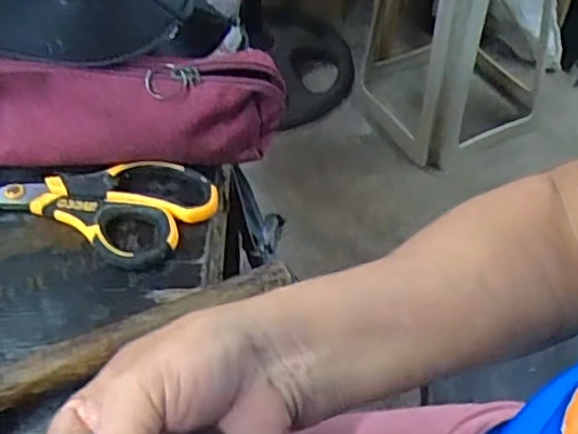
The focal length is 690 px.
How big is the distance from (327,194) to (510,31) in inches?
24.63

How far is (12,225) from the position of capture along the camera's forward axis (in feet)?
1.45

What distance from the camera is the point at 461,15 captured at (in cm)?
120.2

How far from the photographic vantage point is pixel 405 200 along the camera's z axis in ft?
5.02

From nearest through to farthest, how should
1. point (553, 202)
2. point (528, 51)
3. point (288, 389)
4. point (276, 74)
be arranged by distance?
point (288, 389) < point (553, 202) < point (276, 74) < point (528, 51)

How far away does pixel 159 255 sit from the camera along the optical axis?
1.353ft

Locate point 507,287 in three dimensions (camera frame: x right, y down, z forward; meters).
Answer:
(0.107, 0.034, 0.329)

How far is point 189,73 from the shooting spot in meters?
0.44

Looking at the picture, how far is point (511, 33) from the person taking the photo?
1651mm

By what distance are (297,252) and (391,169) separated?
292 mm

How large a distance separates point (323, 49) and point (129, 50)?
135.1cm

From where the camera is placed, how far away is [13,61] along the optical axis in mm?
431

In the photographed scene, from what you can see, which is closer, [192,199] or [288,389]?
[288,389]

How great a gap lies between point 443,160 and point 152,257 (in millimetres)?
1135

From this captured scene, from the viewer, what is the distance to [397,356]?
0.31 metres

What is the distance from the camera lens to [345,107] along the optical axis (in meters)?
1.62

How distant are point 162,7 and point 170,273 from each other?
16.6 cm

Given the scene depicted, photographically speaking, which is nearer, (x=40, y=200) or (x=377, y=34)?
(x=40, y=200)

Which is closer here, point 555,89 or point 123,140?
point 123,140

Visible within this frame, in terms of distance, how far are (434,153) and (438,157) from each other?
23mm

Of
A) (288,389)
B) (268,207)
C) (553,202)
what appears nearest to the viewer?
(288,389)

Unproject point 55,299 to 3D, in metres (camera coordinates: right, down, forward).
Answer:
(-0.131, 0.046, 0.402)

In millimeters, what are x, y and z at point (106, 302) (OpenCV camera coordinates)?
(-102, 48, 399)
